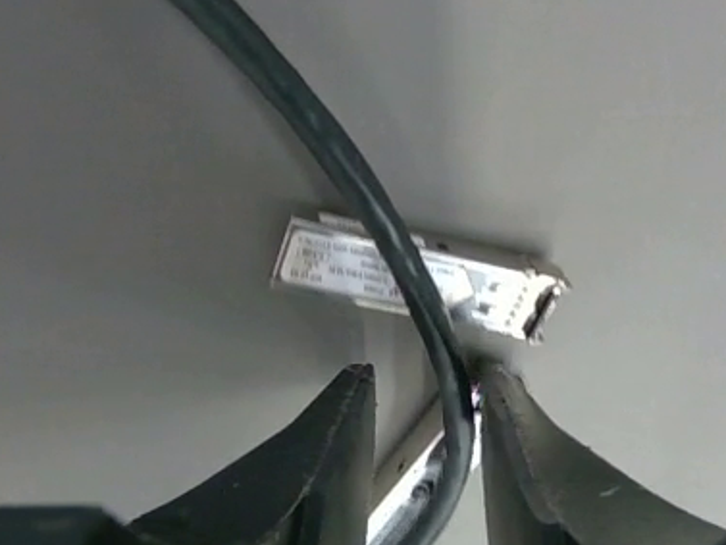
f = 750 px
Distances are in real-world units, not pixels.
From pixel (178, 424) to pixel (172, 318) it is 25 mm.
From pixel (684, 193) to pixel (686, 151) it is 9 mm.
From pixel (536, 51) to pixel (153, 187) it is 67 mm.
Measured from the camera, the closer of pixel (172, 318) and pixel (603, 436) is pixel (172, 318).
Measured from the camera, the closer of pixel (684, 193) and pixel (153, 187) is pixel (153, 187).
Relative to the camera, pixel (178, 424) sits at a depth of 151 mm.
